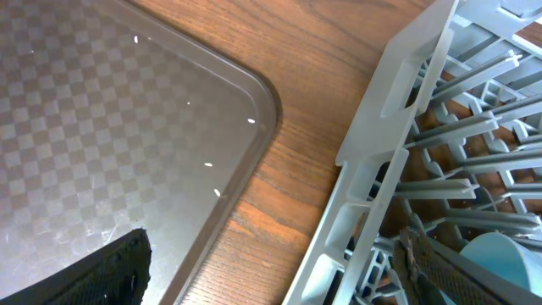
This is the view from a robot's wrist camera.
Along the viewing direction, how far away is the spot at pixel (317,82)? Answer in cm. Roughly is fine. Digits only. 28
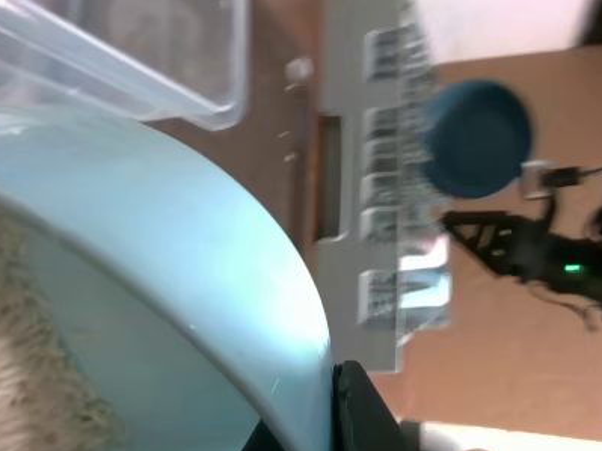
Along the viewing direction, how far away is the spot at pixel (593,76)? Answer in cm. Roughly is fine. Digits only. 98
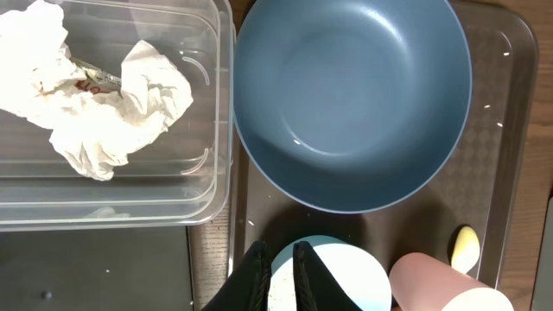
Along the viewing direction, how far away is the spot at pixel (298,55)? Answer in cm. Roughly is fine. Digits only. 25
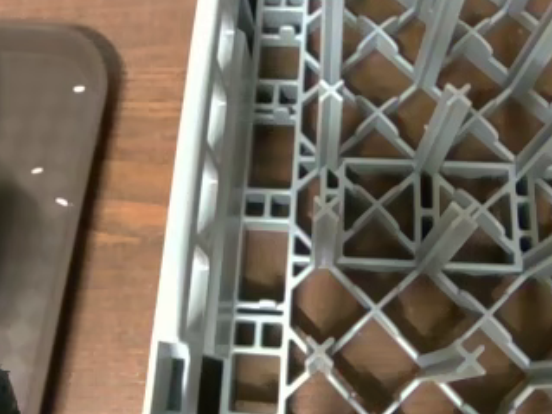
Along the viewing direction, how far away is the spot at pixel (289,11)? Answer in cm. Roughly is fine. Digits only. 33
